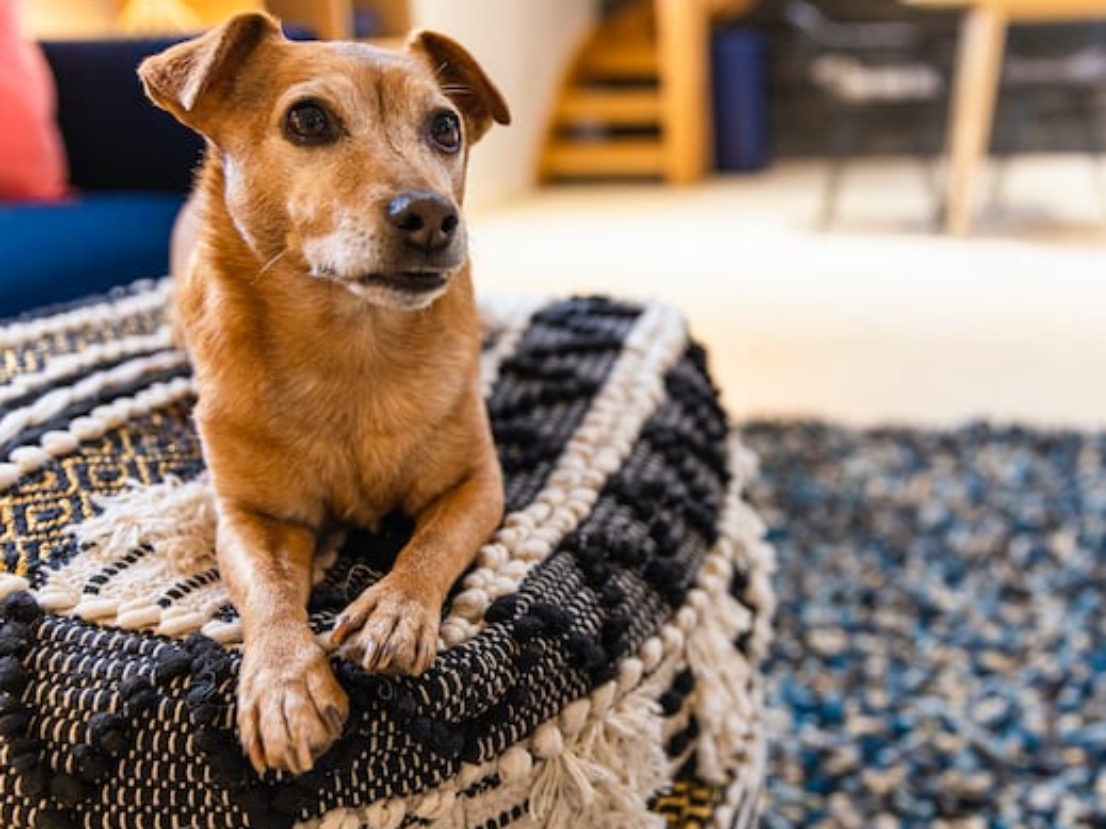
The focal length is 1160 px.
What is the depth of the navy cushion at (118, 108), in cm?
169.2
